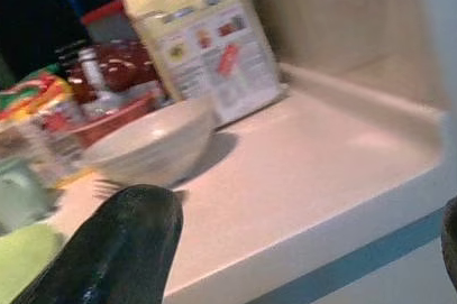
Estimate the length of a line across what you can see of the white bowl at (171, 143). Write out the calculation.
True size ≈ 12.4 cm
Edges: (103, 174), (214, 124)
Apparent size = √((214 - 103)² + (174 - 124)²) = 122 px
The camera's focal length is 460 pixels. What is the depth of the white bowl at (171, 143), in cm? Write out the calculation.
Depth = focal length · true size / apparent size = 460 · 12.4 / 122 = 46.8 cm
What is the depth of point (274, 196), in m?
0.368
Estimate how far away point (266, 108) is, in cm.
61.6
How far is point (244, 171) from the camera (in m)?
0.445
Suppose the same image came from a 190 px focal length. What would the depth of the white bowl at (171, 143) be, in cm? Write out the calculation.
Depth = focal length · true size / apparent size = 190 · 12.4 / 122 = 19.3 cm
